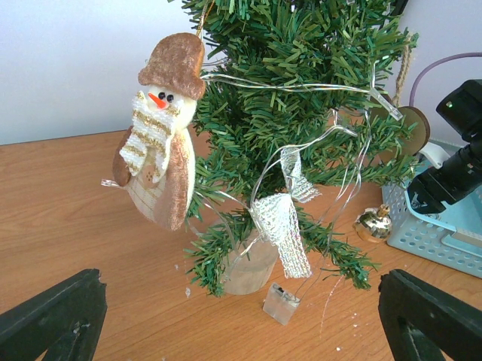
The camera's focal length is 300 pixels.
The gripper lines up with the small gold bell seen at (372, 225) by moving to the right.
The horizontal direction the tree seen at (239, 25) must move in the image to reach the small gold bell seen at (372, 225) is right.
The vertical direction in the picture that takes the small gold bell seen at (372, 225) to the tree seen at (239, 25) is up.
